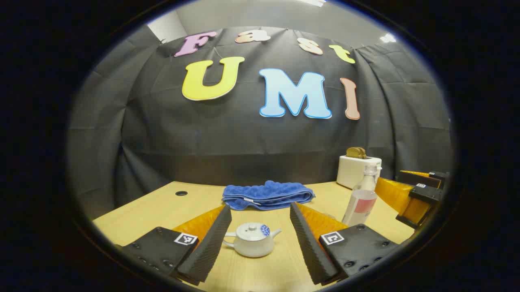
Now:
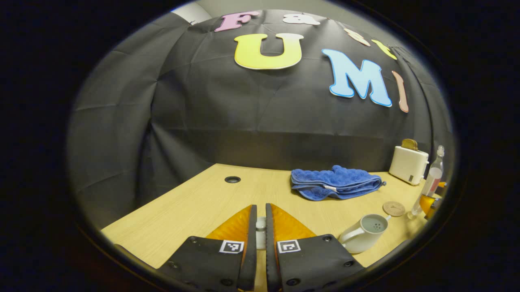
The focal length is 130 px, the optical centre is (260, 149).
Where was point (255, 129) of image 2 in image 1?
[197, 153]
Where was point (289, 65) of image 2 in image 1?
[223, 94]
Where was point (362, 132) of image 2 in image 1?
[295, 148]
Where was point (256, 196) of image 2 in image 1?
[194, 205]
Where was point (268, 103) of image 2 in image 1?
[206, 130]
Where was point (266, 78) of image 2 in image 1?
[205, 107]
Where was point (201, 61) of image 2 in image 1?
[158, 91]
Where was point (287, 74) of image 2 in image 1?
[224, 100]
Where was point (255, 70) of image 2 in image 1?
[196, 101]
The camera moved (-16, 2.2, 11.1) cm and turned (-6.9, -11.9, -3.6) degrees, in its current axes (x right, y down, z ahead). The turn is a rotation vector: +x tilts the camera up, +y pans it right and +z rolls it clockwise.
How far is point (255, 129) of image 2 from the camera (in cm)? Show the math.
Match in image 1: (197, 153)
Lens distortion: too large to triangulate
Depth ≈ 52.5 cm
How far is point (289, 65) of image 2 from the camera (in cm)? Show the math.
Match in image 1: (223, 94)
Lens distortion: too large to triangulate
Depth ≈ 44.6 cm
